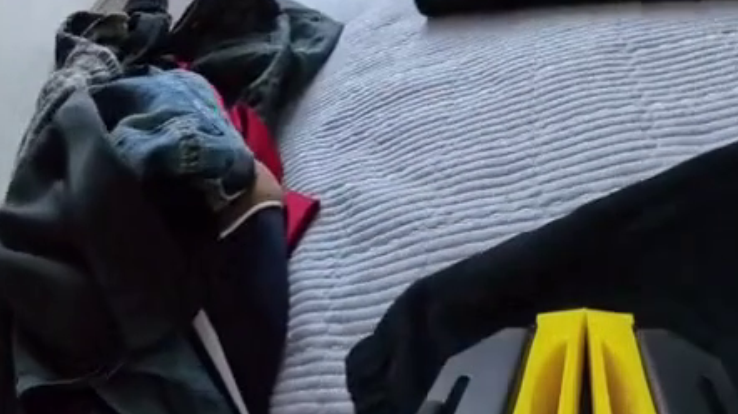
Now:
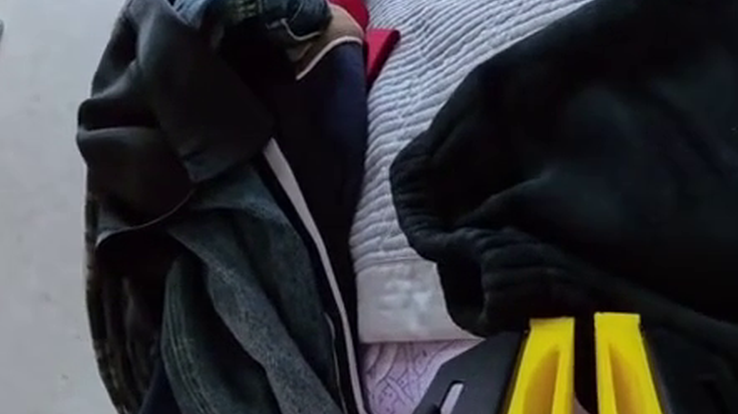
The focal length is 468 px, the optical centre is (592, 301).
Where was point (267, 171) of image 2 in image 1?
[198, 341]
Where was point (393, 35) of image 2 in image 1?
[314, 205]
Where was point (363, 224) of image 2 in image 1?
[286, 399]
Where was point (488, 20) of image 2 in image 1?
[418, 221]
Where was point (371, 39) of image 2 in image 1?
[292, 204]
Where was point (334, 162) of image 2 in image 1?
[258, 333]
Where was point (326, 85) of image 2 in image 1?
[249, 249]
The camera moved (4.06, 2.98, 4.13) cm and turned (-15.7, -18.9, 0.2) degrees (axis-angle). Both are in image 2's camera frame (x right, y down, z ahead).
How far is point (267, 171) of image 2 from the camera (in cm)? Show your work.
In image 1: (198, 341)
Lens distortion: too large to triangulate
Depth ≈ 22.1 cm
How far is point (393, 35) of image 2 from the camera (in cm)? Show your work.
In image 1: (314, 205)
Lens distortion: too large to triangulate
Depth ≈ 28.0 cm
